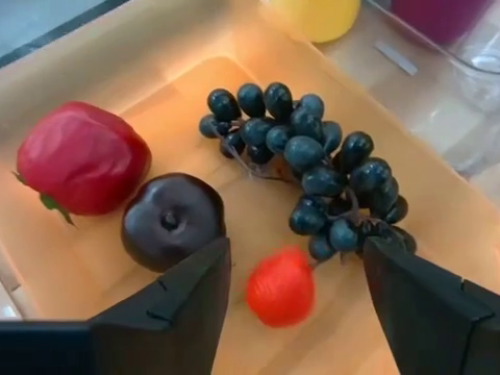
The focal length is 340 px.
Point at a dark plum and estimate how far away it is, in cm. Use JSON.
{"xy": [172, 220], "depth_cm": 16.8}
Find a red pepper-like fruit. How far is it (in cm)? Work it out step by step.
Pixel: (82, 156)
Edges: (56, 202), (113, 113)
Size in pixels = √((113 - 56)² + (202 - 113)²) = 106 px
Real size ≈ 5.7 cm
Distance from the camera = focal length × real size / size in pixels = 340 × 5.7 / 106 = 18.3 cm
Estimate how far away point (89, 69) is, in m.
0.218
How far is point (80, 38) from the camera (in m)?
0.201
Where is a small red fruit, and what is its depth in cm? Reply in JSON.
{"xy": [280, 288], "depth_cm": 16.9}
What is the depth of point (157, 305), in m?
0.062
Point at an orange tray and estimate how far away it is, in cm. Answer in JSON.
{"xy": [454, 224], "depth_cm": 17.9}
